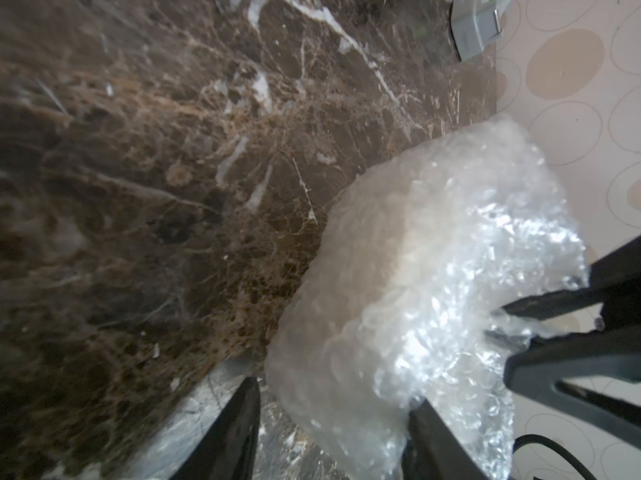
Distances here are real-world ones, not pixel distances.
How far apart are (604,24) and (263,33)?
0.639 m

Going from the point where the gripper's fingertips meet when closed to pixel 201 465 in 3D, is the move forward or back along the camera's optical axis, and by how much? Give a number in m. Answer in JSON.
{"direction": "back", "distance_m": 0.034}

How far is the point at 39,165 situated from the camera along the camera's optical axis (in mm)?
71

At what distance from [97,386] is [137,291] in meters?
0.027

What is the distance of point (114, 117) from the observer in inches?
3.23

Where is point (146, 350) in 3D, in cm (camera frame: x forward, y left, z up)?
(8.9, 5.7, -3.4)

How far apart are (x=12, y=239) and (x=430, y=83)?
11.95 inches

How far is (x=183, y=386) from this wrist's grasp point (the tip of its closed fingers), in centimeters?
5.1

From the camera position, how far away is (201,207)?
0.333 ft

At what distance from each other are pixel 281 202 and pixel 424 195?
0.068 metres

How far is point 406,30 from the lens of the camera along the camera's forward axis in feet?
0.729

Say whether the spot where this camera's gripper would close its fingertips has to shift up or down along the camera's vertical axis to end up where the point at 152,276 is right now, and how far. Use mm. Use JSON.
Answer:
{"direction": "up", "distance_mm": 39}

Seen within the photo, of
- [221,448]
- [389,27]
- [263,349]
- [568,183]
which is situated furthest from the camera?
[568,183]

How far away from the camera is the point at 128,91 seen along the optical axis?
0.085 metres

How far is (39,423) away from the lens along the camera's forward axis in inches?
2.81

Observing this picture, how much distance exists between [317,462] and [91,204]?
15.7cm

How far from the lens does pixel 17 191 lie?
68mm

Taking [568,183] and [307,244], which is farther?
[568,183]

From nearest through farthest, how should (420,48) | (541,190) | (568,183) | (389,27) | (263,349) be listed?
(541,190) < (263,349) < (389,27) < (420,48) < (568,183)

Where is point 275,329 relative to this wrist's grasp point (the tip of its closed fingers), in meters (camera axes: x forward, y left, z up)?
(0.032, 0.023, 0.011)

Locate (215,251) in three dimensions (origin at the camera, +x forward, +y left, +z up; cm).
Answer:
(10.5, 4.1, -0.4)

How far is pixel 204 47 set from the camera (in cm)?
10.1

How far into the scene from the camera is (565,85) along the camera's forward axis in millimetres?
475

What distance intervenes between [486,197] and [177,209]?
10.3 centimetres

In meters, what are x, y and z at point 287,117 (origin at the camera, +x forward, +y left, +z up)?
(0.130, 0.016, 0.055)

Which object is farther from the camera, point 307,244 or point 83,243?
point 307,244

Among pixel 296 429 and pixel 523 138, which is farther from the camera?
pixel 296 429
